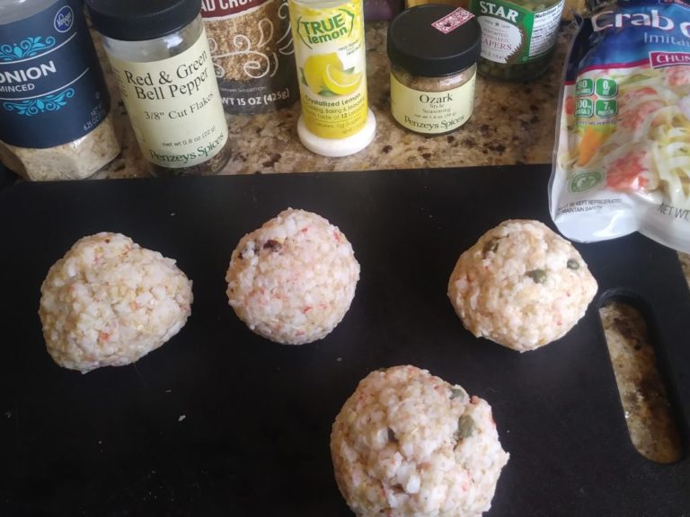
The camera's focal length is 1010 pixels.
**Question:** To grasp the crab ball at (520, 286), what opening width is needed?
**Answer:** 0.063 meters

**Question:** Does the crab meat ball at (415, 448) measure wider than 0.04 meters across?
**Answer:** Yep

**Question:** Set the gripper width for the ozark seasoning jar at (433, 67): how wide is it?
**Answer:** 0.042 meters

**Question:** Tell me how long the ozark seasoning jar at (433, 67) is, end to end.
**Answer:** 0.063 meters

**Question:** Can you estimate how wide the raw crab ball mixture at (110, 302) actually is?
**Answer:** 0.065 meters

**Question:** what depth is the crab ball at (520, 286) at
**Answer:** 0.427 meters

